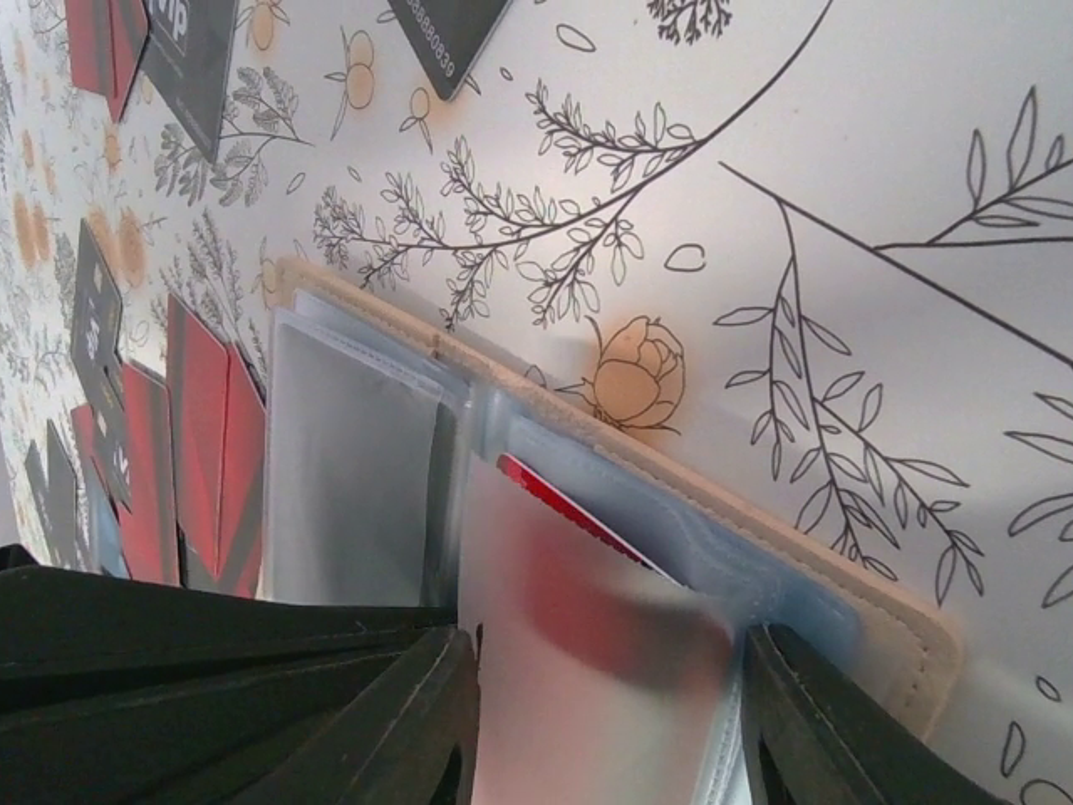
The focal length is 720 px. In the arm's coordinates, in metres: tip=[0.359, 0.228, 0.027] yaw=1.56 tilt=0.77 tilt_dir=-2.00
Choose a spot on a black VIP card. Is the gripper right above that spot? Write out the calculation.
Black VIP card: pixel (441, 34)
Going straight down, the gripper lands at: (682, 629)
Gap right in the image ≈ -0.056 m
Gap up in the image ≈ 0.094 m
Image right, in the arm's axes = (cos(yaw), sin(yaw)) = (cos(1.56), sin(1.56)) = (0.011, 1.000)
Image up, in the arm's axes = (-sin(yaw), cos(yaw)) = (-1.000, 0.011)
Move = gap right × image right + gap up × image up = -0.056 × (0.011, 1.000) + 0.094 × (-1.000, 0.011) = (-0.095, -0.055) m
Target = tip + move = (0.359, 0.228) + (-0.095, -0.055) = (0.264, 0.173) m
Distance to move = √((-0.095)² + (-0.055)²) = 0.110 m
Lined up (within 0.02 m)? 0.110 ≥ 0.02, so no
